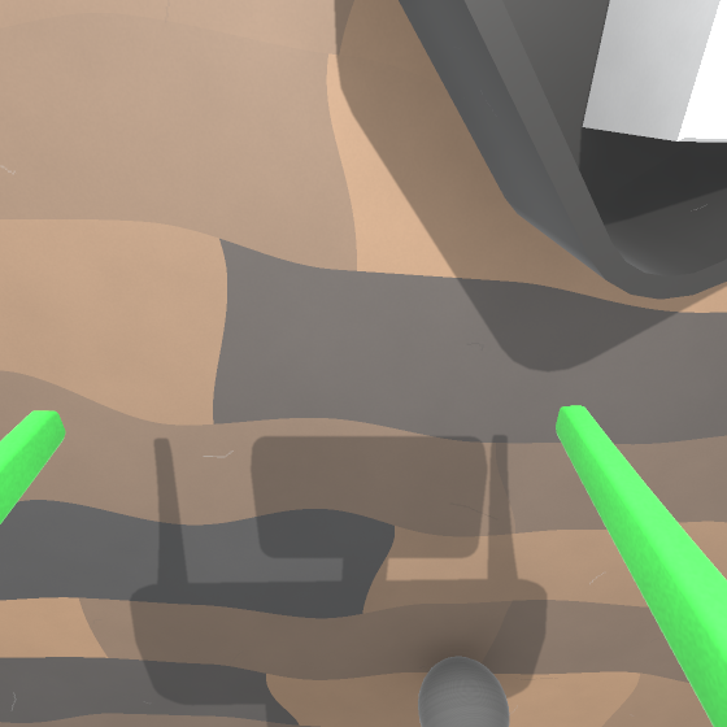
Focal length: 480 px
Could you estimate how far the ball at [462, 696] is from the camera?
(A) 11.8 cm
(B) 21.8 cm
B
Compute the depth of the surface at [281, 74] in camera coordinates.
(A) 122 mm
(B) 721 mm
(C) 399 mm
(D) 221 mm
A
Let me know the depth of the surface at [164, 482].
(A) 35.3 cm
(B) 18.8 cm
B
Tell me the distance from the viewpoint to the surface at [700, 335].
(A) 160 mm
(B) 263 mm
A
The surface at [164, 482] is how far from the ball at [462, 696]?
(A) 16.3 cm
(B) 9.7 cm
A
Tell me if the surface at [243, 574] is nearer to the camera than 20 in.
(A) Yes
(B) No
A
